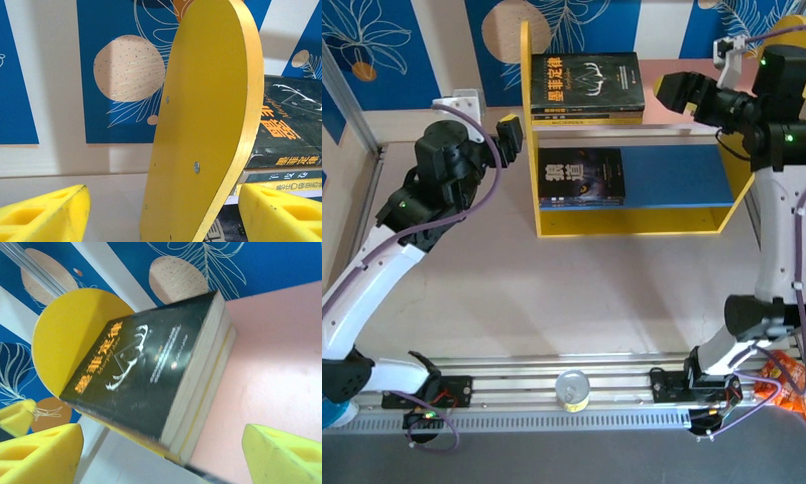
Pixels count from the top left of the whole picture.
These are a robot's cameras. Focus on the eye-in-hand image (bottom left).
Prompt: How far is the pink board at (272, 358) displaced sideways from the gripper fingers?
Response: right 9.2 cm

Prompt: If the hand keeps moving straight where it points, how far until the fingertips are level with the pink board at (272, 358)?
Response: ~8.1 cm

